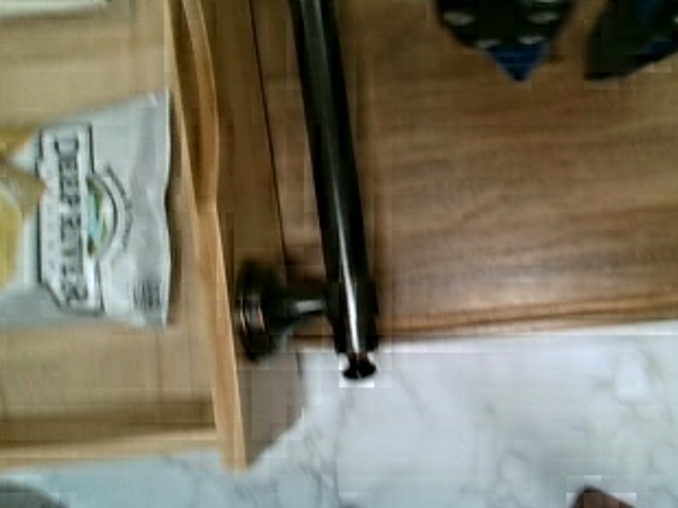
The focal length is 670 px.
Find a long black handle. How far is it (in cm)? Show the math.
Position in the image: (351, 292)
Edge pixels: (316, 182), (357, 177)
Size in pixels = √((357 − 316)² + (182 − 177)²) = 41 px
True size ≈ 2.0 cm
Distance = focal length × true size / size in pixels = 670 × 2.0 / 41 = 32.7 cm
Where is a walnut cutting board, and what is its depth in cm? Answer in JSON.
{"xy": [661, 195], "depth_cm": 37.4}
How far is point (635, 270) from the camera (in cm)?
37.5
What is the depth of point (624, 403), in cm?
38.7
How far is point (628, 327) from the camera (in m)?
0.39
